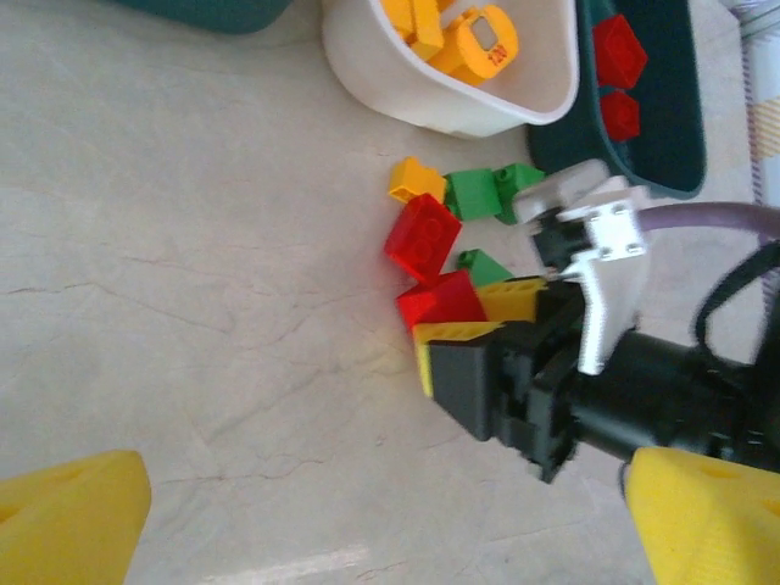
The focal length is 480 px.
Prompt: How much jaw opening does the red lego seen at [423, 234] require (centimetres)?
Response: 3.5 centimetres

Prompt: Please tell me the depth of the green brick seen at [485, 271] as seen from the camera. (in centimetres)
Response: 30.9 centimetres

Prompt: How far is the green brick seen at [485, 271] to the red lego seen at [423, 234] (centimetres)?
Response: 5.8 centimetres

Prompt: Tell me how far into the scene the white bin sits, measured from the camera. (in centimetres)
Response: 24.2 centimetres

